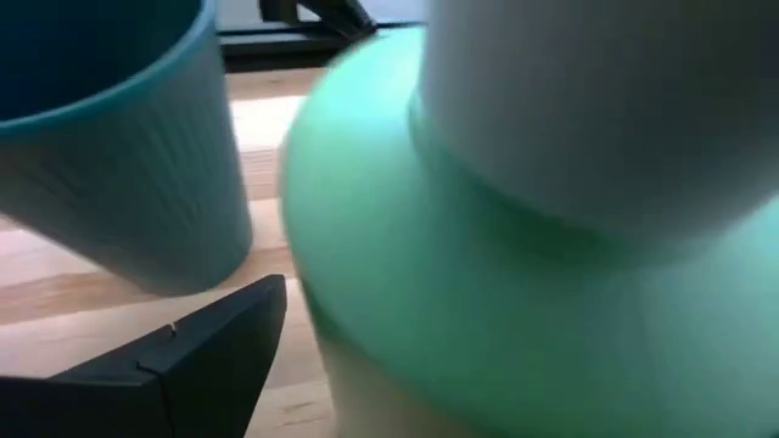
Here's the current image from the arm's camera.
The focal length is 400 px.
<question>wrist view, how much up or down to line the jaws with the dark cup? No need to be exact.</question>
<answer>Nudge it 3 centimetres up.</answer>
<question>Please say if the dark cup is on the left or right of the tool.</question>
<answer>That's left.</answer>
